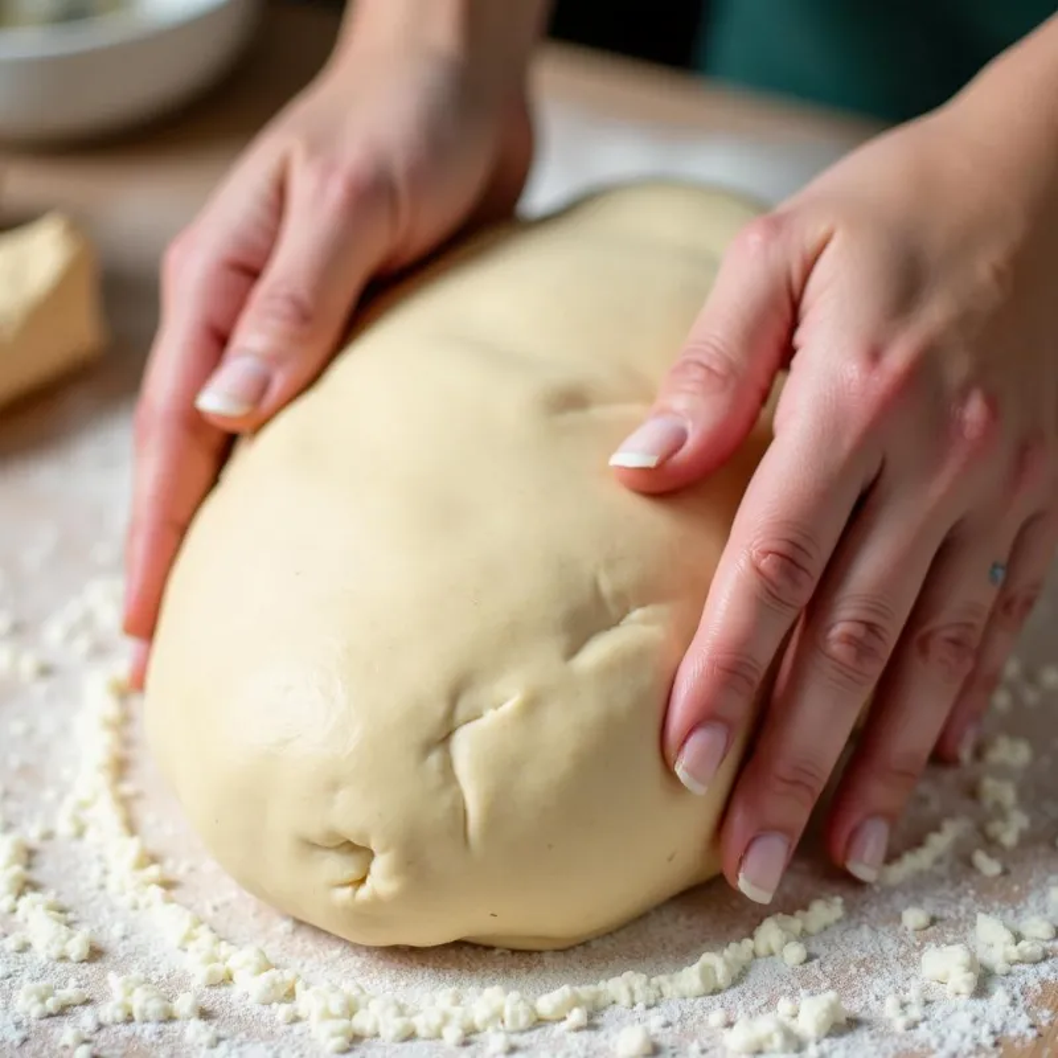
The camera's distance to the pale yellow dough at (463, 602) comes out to 20.3 in.
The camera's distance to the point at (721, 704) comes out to 20.2 in.
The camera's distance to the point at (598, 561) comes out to 20.7 in.
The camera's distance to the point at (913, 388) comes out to 20.5 in.
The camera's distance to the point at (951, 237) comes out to 21.3 in.
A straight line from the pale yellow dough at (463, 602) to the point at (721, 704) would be 2.6 in long.
